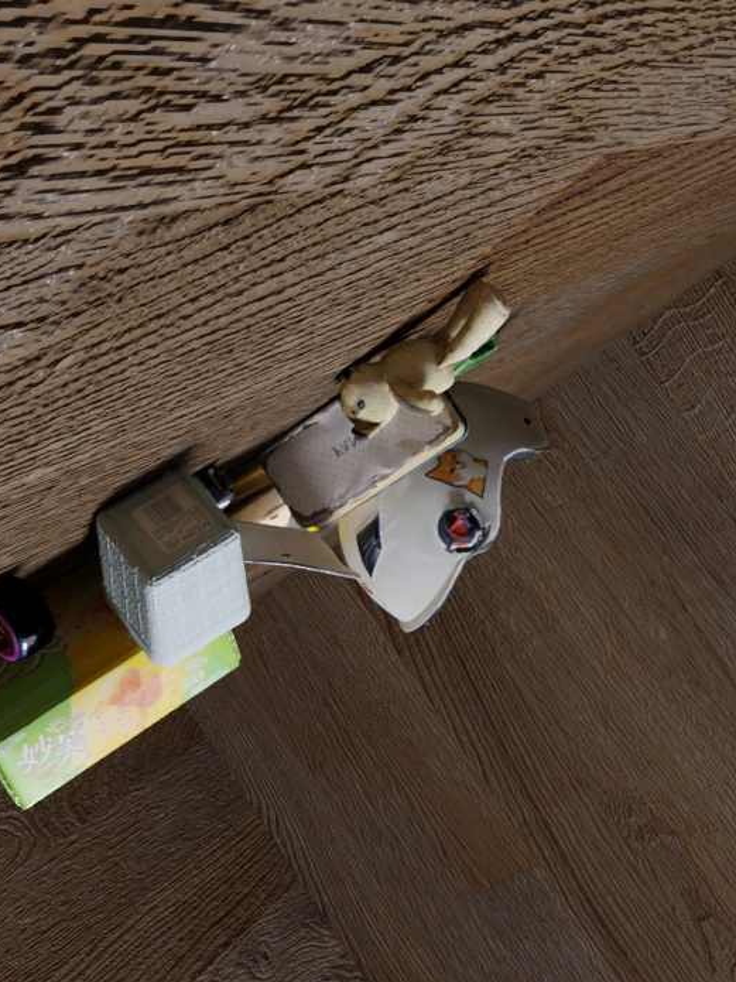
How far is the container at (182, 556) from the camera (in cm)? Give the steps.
Edges: (130, 494), (216, 640)
True span ≈ 12.4 cm
Span in the image = √((216 - 130)² + (640 - 494)²) = 169 px
Focal length ≈ 1300 px
Distance = focal length · true span / span in the image = 1300 · 12.4 / 169 = 95.4 cm
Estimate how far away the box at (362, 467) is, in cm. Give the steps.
Edges: (289, 509), (452, 403)
True span ≈ 16.9 cm
Span in the image = √((452 - 289)² + (509 - 403)²) = 194 px
Distance = focal length · true span / span in the image = 1300 · 16.9 / 194 = 113.2 cm
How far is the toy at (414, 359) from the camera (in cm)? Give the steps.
Edges: (351, 421), (510, 310)
True span ≈ 15.2 cm
Span in the image = √((510 - 351)² + (421 - 310)²) = 194 px
Distance = focal length · true span / span in the image = 1300 · 15.2 / 194 = 101.9 cm
